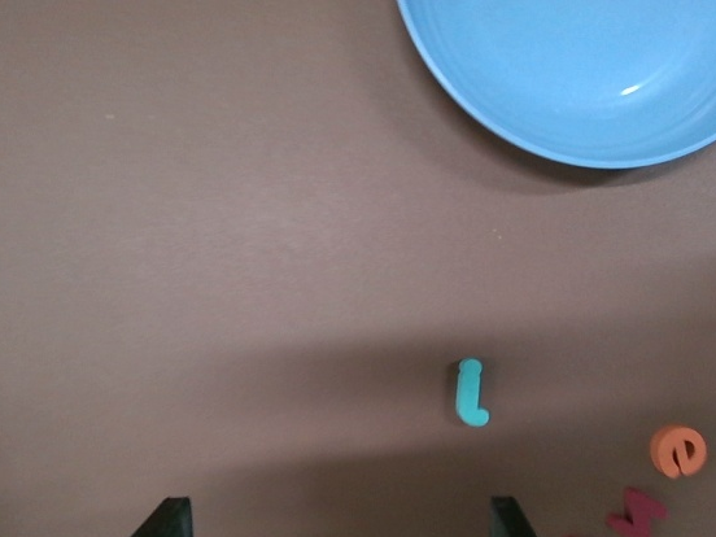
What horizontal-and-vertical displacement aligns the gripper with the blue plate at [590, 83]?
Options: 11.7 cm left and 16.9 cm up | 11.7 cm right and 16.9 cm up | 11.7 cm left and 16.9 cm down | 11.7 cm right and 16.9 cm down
11.7 cm right and 16.9 cm up
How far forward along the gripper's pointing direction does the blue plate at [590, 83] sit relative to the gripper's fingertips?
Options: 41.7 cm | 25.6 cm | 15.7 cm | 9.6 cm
9.6 cm
